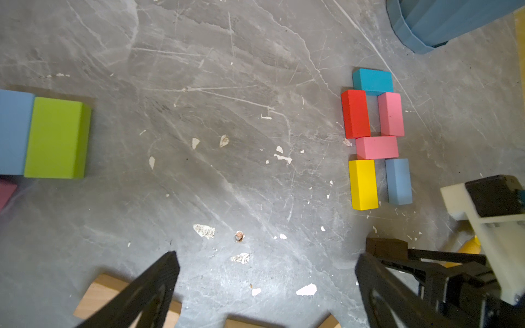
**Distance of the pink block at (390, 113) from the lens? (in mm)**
267 millimeters

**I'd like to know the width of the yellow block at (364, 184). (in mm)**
34 millimeters

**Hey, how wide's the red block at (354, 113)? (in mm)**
34 millimeters

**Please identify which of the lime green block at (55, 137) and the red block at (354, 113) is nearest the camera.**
the lime green block

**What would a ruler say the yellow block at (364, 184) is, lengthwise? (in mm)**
60 millimeters

